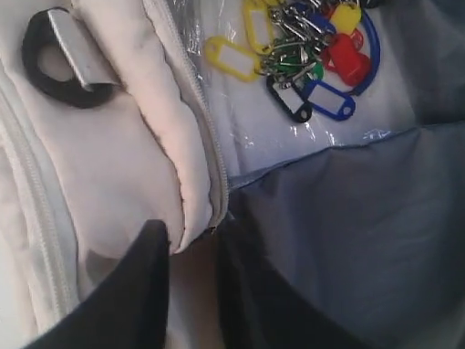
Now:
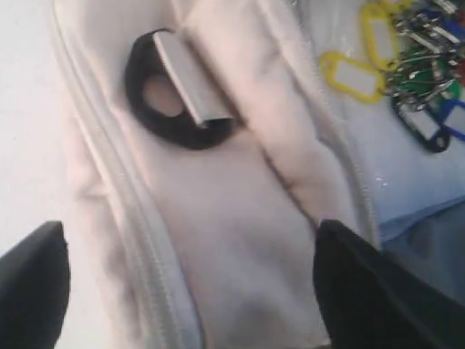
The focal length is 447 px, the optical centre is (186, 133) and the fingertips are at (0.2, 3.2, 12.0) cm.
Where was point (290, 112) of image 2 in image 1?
[160, 79]
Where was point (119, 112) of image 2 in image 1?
[16, 76]
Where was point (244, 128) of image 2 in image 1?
[124, 92]
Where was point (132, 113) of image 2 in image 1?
[27, 77]
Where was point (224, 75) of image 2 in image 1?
[109, 48]
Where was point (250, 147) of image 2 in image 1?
[128, 107]
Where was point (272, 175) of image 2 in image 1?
[145, 130]
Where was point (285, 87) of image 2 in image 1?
[157, 58]
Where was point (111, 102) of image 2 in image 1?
[8, 68]
